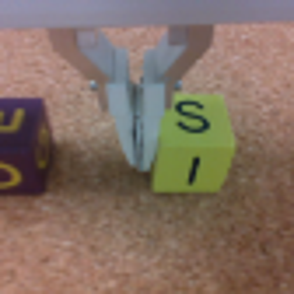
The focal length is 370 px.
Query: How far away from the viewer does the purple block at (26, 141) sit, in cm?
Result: 15.8 cm or so.
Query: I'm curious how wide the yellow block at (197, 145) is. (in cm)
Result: Something like 3.0 cm.
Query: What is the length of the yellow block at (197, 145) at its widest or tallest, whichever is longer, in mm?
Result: It's about 44 mm long.
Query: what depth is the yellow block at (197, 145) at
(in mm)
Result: Depth: 150 mm.
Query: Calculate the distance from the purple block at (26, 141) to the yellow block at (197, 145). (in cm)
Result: I'd say 7.3 cm.
